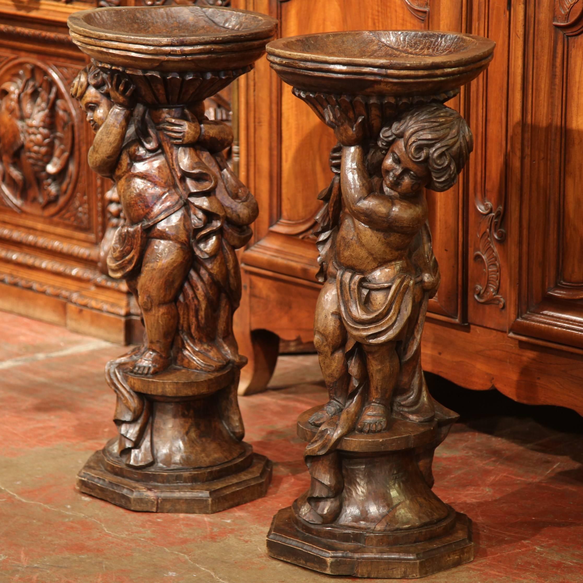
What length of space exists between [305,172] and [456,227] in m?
0.82

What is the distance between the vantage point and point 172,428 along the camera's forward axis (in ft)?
18.2

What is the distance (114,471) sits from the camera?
5.59 meters

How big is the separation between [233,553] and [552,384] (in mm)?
1124

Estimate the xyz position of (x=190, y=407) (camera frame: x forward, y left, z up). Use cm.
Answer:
(557, 27, -31)

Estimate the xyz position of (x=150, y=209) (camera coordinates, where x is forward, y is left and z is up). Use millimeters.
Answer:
(5411, 368, 213)

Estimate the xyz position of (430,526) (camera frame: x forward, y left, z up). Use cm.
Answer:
(487, -32, -55)

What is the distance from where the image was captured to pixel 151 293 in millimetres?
5477

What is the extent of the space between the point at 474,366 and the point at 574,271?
0.60 metres

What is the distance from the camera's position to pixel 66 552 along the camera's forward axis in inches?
197

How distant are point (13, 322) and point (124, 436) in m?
3.05

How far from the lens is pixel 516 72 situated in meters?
5.44

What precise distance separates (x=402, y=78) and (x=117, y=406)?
5.45 ft

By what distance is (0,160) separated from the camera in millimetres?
8803

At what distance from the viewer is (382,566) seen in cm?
474

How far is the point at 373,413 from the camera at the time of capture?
4840 mm

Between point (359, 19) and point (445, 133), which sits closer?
point (445, 133)

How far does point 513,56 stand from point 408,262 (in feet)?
2.90

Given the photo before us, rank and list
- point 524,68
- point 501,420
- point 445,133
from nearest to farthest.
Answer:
point 445,133 < point 524,68 < point 501,420

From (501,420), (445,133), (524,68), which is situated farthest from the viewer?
(501,420)

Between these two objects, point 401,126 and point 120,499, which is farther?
point 120,499

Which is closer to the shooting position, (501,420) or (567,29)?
(567,29)

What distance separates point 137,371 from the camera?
5525 mm
